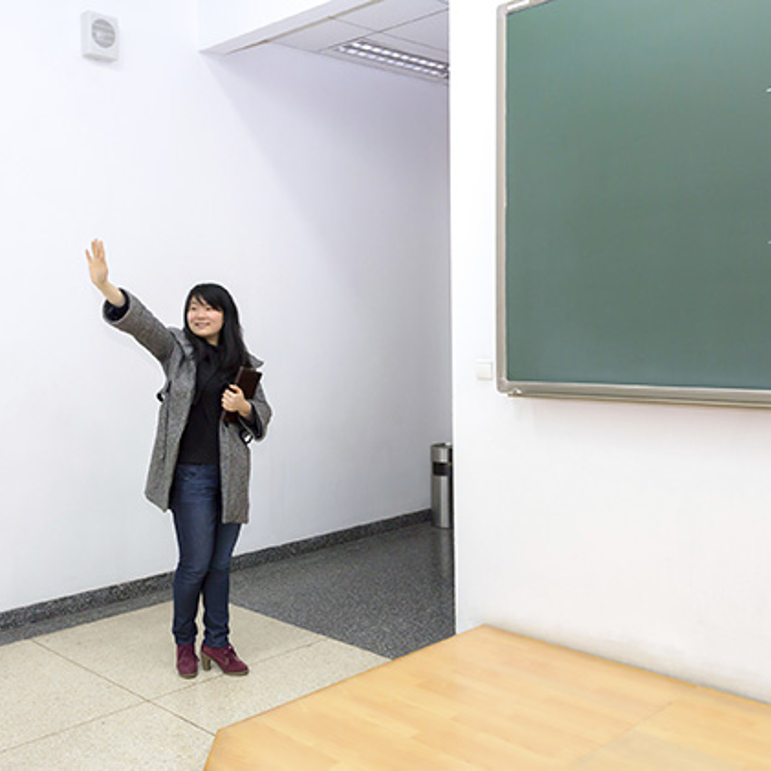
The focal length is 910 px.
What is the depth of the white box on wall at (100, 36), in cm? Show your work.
Endpoints: (100, 13), (100, 61)
Real span ≈ 21.6 cm
Span in the image = 61 - 13 = 48 px
Depth = focal length * real span / span in the image = 910 * 21.6 / 48 = 409.5 cm
